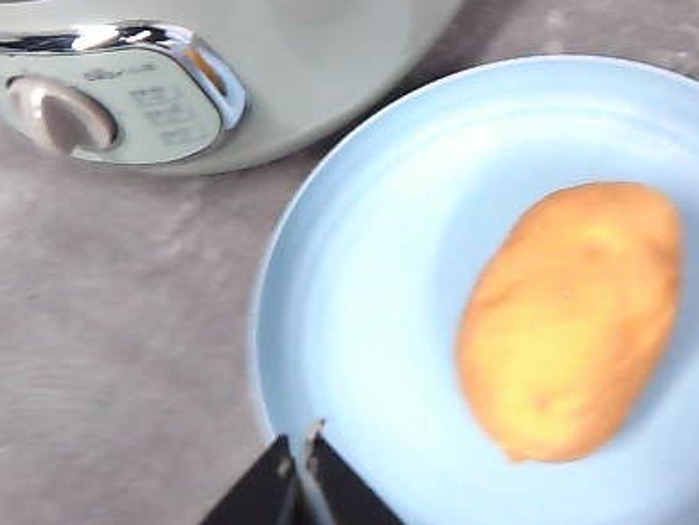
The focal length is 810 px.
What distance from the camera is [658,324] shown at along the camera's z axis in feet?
0.806

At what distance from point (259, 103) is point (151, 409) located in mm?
134

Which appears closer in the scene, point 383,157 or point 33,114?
point 33,114

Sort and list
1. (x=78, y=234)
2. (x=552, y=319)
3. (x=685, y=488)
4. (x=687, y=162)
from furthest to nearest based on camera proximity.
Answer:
(x=78, y=234) → (x=687, y=162) → (x=685, y=488) → (x=552, y=319)

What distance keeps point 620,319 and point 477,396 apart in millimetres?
48

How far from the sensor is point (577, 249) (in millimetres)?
250

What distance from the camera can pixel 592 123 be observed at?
0.318 metres

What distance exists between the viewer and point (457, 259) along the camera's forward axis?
1.038ft

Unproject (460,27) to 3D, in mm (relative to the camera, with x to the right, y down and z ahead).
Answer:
(48, -101, 360)

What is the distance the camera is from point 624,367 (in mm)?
244

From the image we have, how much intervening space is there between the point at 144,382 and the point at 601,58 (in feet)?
0.723

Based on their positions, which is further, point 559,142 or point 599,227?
point 559,142

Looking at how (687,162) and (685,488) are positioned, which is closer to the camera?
(685,488)

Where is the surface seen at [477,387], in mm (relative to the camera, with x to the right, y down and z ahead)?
(40, 39, 253)

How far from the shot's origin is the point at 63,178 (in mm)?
388

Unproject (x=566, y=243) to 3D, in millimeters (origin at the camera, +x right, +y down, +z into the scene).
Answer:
(66, -6, 252)

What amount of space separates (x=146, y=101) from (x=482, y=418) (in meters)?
0.153

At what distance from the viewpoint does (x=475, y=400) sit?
0.256 metres

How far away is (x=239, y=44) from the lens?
0.270 metres

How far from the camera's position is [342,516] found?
0.099 metres

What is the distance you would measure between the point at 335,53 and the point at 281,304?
9.7 centimetres

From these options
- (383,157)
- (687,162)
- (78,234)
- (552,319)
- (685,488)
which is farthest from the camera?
(78,234)

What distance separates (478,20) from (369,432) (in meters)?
0.184
